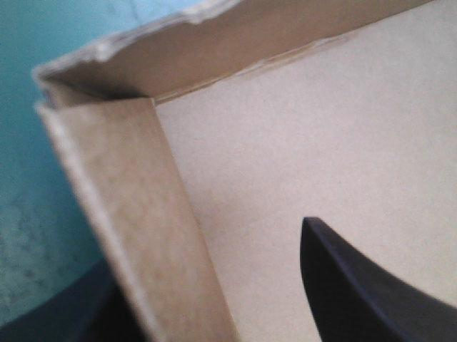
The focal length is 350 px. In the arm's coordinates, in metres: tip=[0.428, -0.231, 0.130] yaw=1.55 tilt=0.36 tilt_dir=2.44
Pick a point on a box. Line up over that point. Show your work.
Box: at (224, 121)
Where the gripper would land: (205, 211)
Offset right in the image ≈ 0.010 m
Offset up in the image ≈ 0.042 m
Image right, in the arm's axes = (cos(yaw), sin(yaw)) = (cos(1.55), sin(1.55)) = (0.021, 1.000)
Image up, in the arm's axes = (-sin(yaw), cos(yaw)) = (-1.000, 0.021)
Move = offset right · image right + offset up · image up = 0.010 · (0.021, 1.000) + 0.042 · (-1.000, 0.021) = (-0.042, 0.011) m
New position = tip + move = (0.428, -0.231) + (-0.042, 0.011) = (0.386, -0.220) m
Length of the move = √((-0.042)² + 0.011²) = 0.043 m
Lined up before moving (within 0.02 m)? 0.043 ≥ 0.02, so no
